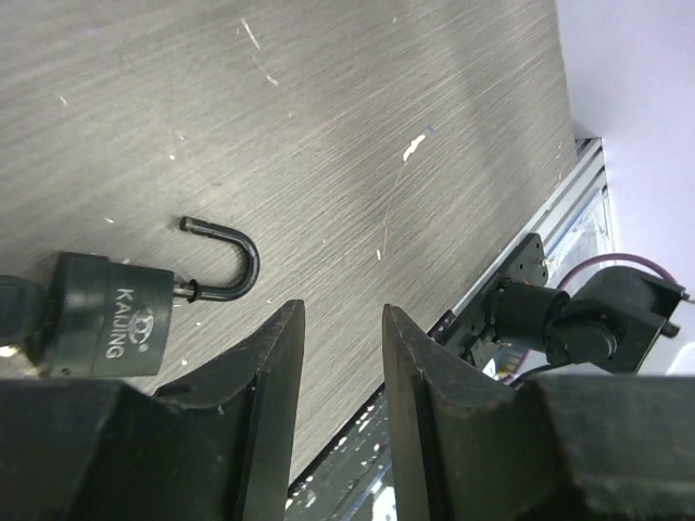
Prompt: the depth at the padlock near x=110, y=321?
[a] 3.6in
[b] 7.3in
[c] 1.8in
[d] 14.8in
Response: b

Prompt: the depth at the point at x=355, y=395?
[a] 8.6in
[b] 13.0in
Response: b

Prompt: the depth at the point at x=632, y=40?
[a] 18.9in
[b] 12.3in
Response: a

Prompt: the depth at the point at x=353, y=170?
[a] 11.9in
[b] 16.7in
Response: a

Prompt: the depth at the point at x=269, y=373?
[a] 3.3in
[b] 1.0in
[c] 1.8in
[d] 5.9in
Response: a

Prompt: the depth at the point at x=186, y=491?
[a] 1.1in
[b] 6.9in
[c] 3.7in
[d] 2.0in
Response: d

